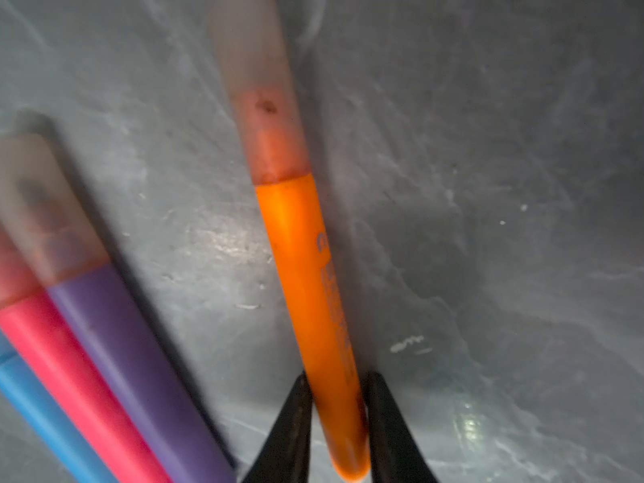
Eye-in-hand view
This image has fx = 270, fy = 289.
How far away from the viewer does the surface at x=90, y=375 sit, in inches?
Answer:
3.5
How far back from the lens is the surface at x=596, y=219, in inches?
Answer:
2.8
how far away is the surface at x=232, y=131 from the camera in this shot
Measure in inches.
Answer:
2.9
